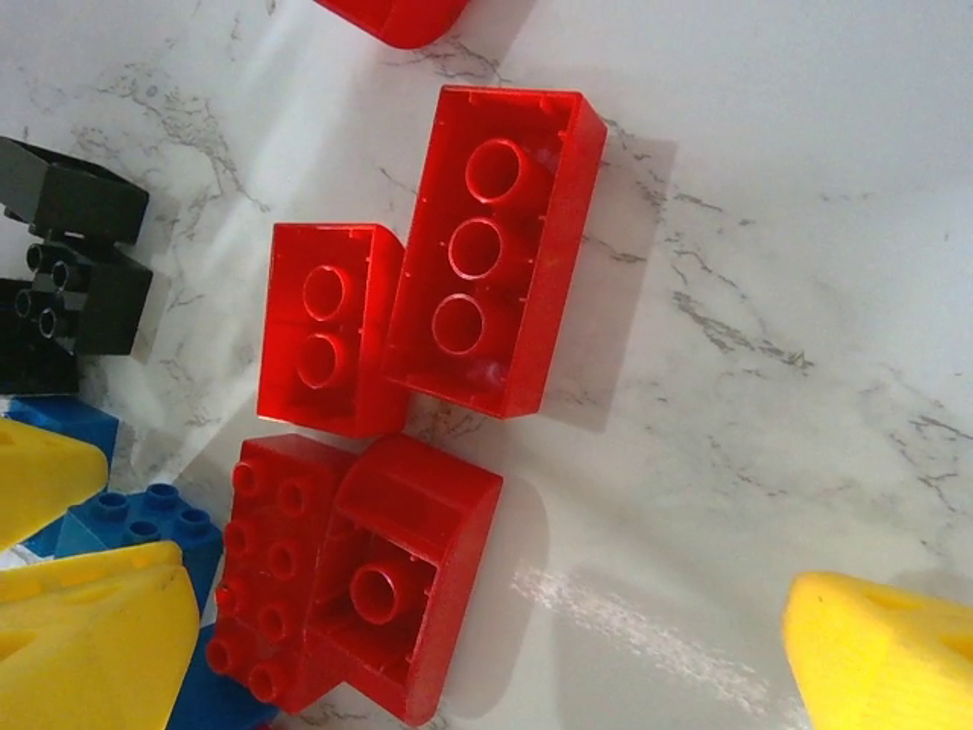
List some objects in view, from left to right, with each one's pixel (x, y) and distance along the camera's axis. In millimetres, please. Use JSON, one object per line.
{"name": "black toy brick", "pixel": [31, 364], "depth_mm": 204}
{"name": "black toy brick", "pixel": [60, 196], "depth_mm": 180}
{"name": "black toy brick", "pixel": [90, 300], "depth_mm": 188}
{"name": "red toy brick", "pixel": [285, 487], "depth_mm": 143}
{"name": "red toy brick", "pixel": [332, 288], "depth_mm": 141}
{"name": "red toy brick", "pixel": [409, 525], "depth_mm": 129}
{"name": "red toy brick", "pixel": [505, 192], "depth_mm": 123}

